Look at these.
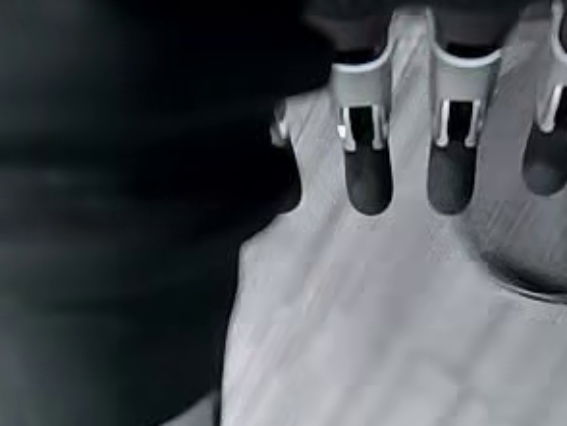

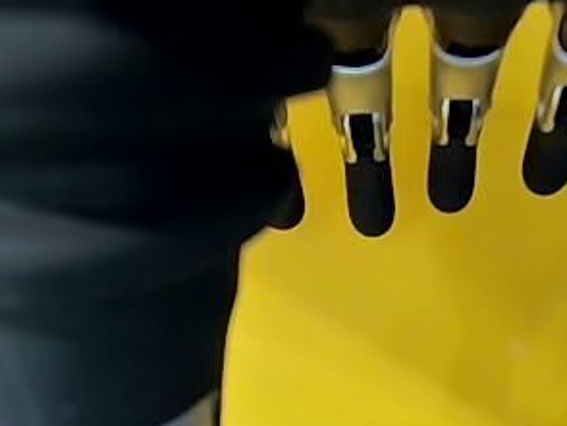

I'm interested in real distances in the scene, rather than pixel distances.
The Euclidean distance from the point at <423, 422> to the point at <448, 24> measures 16 cm.
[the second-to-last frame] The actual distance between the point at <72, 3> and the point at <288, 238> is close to 98 cm.
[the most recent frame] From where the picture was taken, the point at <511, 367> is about 24 cm away.
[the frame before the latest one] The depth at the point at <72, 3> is 5 cm.
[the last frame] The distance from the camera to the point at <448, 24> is 14 cm.
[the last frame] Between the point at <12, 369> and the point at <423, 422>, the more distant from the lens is the point at <423, 422>.
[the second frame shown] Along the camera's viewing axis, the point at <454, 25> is 14 cm out.
